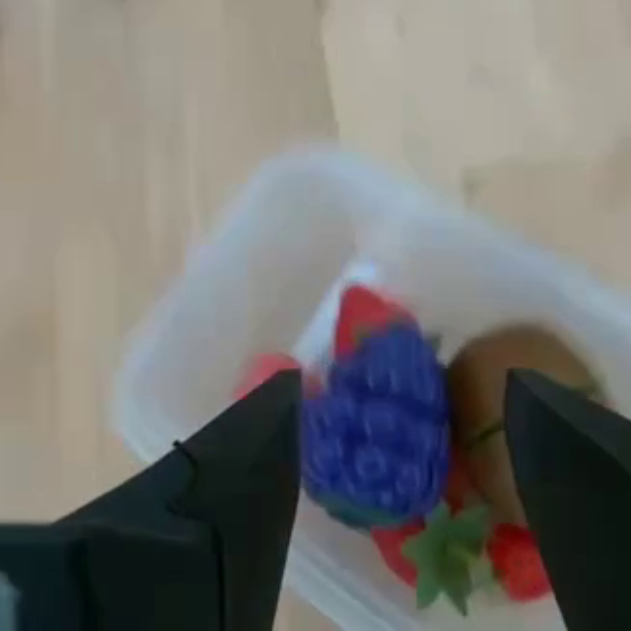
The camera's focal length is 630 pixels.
- How far left or right should I steer the arm to line up with the red berry located at (514,552), in metres?
- 0.040 m right
- Given the gripper's current pointing direction, how far ahead of the fingertips is the red berry located at (514,552), in metres?
- 0.049 m
